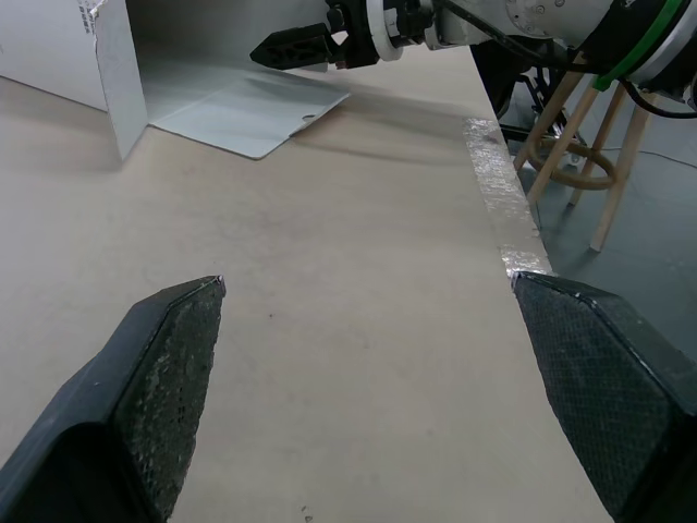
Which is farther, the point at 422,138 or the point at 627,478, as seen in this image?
the point at 422,138

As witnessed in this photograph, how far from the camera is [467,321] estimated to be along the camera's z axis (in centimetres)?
18.3

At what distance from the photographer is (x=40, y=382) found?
0.136 meters

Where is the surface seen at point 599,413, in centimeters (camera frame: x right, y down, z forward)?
(4.1, 2.6, 7.1)

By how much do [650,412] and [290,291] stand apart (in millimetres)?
142

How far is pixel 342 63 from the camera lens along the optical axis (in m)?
0.335

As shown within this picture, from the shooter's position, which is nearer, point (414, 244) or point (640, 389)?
point (640, 389)

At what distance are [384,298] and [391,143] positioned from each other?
15.6 centimetres

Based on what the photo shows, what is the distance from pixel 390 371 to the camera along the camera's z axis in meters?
0.159

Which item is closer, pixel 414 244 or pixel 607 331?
pixel 607 331

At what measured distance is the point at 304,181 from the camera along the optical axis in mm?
254

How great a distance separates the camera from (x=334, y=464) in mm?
129

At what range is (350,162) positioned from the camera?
10.97 inches

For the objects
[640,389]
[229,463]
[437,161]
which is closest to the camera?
[640,389]

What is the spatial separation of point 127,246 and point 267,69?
0.816ft

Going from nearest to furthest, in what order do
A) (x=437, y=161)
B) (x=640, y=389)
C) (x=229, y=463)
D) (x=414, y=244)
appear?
(x=640, y=389) → (x=229, y=463) → (x=414, y=244) → (x=437, y=161)

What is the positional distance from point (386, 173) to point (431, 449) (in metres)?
0.179

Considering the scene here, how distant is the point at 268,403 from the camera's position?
0.466 feet

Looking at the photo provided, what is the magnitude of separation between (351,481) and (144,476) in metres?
0.080

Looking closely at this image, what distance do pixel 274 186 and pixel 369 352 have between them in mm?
123

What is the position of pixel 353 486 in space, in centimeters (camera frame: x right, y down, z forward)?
(0.1, 6.7, 12.5)

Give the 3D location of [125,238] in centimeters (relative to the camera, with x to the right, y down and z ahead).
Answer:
(-10.3, -1.0, 19.5)

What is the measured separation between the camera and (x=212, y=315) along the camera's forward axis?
9.3 cm
